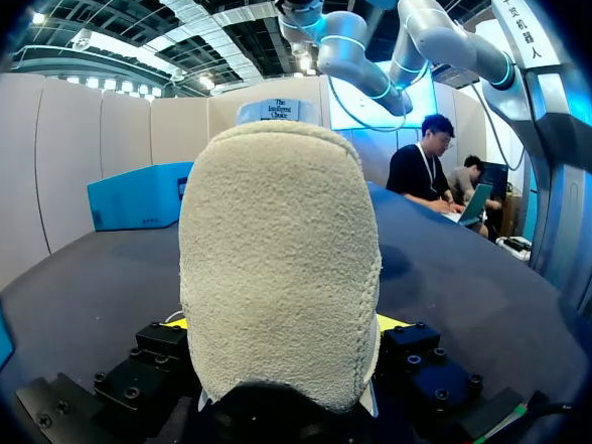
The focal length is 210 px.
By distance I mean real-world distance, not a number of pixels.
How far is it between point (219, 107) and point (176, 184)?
253.0 cm

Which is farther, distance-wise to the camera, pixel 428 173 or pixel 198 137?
pixel 198 137

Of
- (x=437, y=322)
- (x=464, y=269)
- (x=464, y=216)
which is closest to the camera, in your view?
(x=437, y=322)

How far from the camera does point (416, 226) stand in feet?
1.189

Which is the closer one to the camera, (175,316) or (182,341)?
(182,341)

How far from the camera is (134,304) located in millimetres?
156

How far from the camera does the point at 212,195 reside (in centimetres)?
5.1

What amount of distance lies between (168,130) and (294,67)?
13.293ft

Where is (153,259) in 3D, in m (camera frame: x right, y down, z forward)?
(-0.209, 0.053, 0.259)

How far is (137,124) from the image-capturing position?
1.721 metres

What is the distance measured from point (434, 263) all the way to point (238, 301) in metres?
0.258

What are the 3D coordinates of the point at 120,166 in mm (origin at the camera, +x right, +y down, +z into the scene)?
(-1800, -604, 1590)

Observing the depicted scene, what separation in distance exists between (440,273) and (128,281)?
374 mm

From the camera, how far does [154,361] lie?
0.048m

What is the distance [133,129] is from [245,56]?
3349mm

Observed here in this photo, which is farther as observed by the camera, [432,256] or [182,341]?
[432,256]

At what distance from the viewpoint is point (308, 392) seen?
0.043 metres

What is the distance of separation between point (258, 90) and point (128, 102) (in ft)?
5.089

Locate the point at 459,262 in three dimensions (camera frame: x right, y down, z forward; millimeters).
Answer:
(216, 49, 216)

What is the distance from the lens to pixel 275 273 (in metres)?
0.048

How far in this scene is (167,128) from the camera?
2.093 meters

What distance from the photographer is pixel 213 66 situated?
159.82 inches

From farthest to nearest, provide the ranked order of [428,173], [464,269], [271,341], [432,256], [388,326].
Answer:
[428,173]
[432,256]
[464,269]
[388,326]
[271,341]
